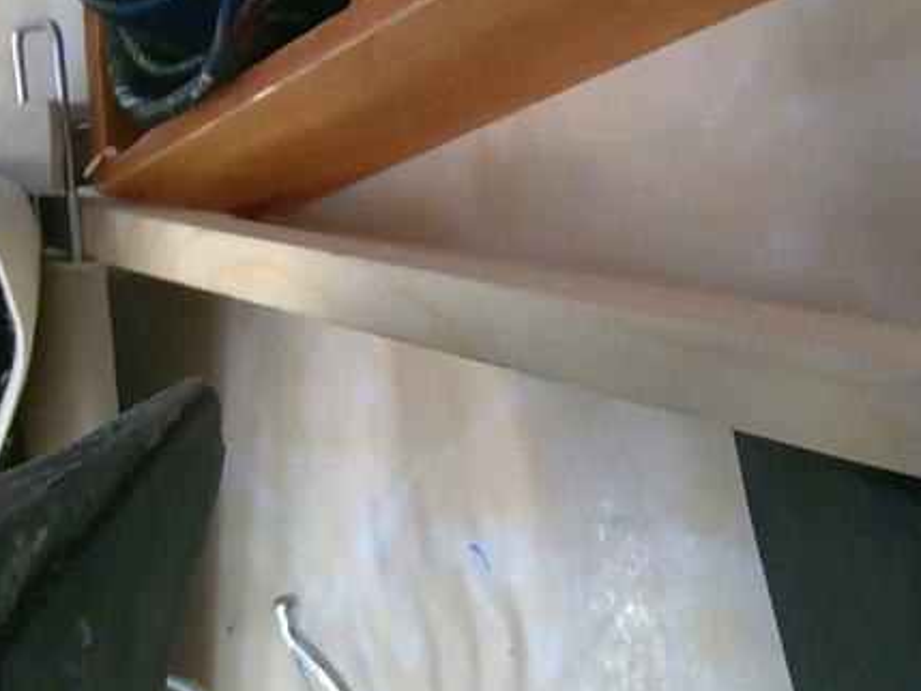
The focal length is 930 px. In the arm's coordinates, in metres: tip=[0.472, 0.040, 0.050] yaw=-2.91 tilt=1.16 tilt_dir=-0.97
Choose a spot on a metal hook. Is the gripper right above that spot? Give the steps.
Metal hook: pixel (33, 24)
Where the gripper would land: (601, 403)
Error right in the image ≈ -0.220 m
Error up in the image ≈ 0.131 m
Image right, in the arm's axes = (cos(yaw), sin(yaw)) = (cos(-2.91), sin(-2.91)) = (-0.973, -0.230)
Image up, in the arm's axes = (-sin(yaw), cos(yaw)) = (0.230, -0.973)
Move = error right × image right + error up × image up = -0.220 × (-0.973, -0.230) + 0.131 × (0.230, -0.973) = (0.244, -0.077) m
Target = tip + move = (0.472, 0.040) + (0.244, -0.077) = (0.716, -0.037) m
Distance to move = √(0.244² + (-0.077)²) = 0.256 m
Lined up (within 0.02 m)? 0.256 ≥ 0.02, so no
